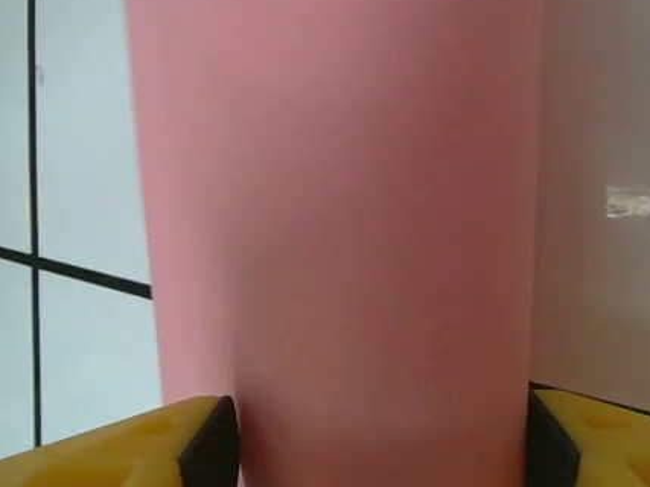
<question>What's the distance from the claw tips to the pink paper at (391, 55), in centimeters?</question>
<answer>5.6 cm.</answer>
